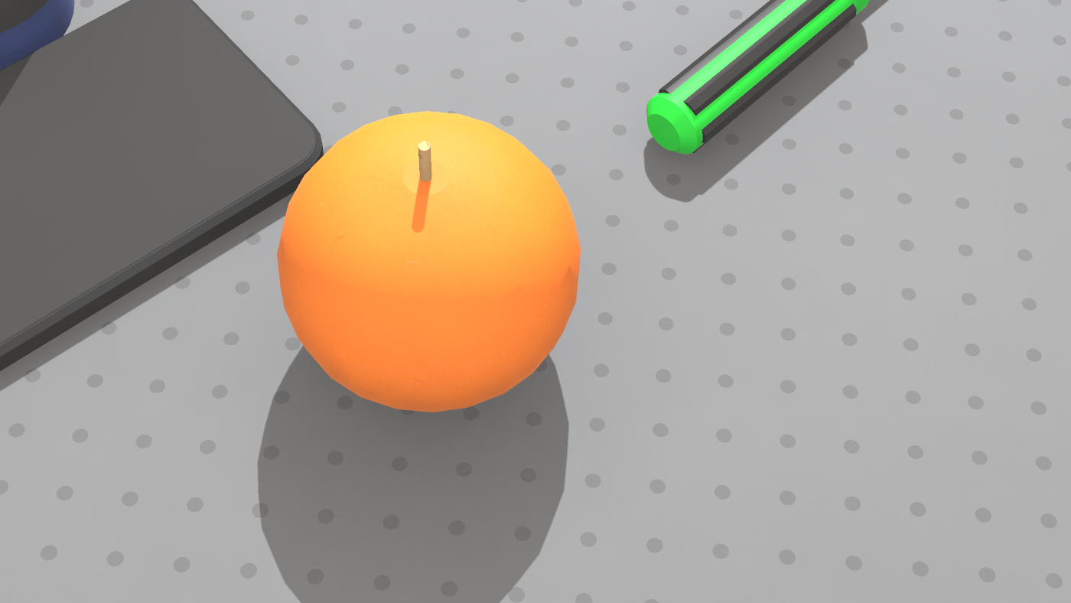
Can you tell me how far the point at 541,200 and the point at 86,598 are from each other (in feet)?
0.42

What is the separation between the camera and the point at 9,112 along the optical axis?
42.7cm

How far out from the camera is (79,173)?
0.42 meters

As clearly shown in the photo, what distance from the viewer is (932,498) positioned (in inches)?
15.05

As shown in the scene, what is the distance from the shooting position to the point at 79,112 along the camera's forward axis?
1.402 feet

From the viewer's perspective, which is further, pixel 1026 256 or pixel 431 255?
pixel 1026 256

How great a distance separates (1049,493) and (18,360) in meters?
0.24

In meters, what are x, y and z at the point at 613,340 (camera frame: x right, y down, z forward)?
(0.019, 0.009, 0.403)

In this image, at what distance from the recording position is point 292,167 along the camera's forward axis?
0.42 meters

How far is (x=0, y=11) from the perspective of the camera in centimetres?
42.7

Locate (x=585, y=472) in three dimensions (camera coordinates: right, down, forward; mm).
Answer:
(11, 38, 384)

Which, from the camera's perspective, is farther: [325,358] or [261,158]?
[261,158]

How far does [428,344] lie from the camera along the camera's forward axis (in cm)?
34.9

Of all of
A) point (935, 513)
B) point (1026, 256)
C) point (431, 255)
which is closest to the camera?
point (431, 255)

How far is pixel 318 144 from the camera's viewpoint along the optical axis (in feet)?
1.39

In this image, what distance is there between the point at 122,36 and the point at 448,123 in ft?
0.40

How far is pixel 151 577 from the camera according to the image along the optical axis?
0.37 m

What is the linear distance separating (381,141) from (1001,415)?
156 millimetres

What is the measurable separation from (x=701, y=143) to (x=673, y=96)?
0.55 inches

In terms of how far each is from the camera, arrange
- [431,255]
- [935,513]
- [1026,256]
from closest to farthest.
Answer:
[431,255]
[935,513]
[1026,256]

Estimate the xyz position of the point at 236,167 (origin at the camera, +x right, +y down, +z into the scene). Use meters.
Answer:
(-0.073, -0.033, 0.419)

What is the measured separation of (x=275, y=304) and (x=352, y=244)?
2.55 inches
